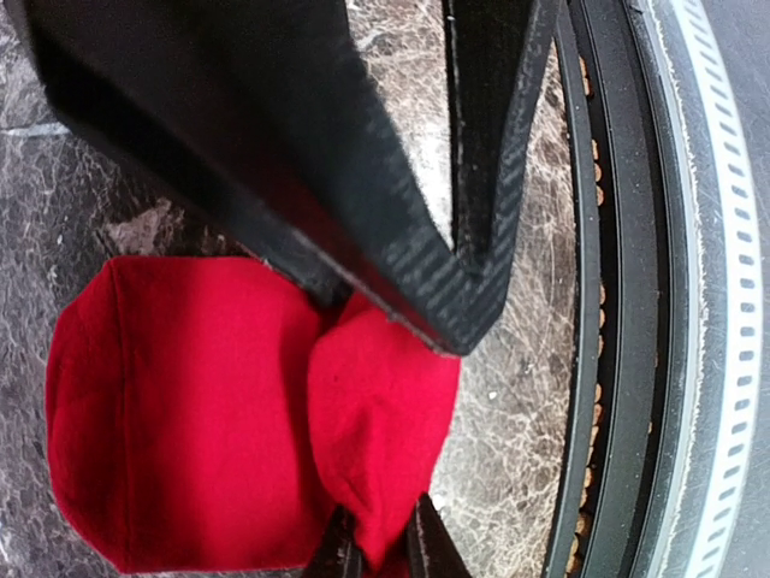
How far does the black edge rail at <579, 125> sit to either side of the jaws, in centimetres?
From here, 6.8 cm right.
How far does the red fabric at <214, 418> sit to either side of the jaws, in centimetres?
From here, 4.0 cm left.
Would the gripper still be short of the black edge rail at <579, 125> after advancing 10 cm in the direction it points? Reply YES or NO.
NO
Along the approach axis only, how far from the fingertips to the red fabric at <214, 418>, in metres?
About 0.008 m along the axis.
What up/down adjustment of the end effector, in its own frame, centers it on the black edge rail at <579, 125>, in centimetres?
It's 8.6 cm up in the gripper's frame.
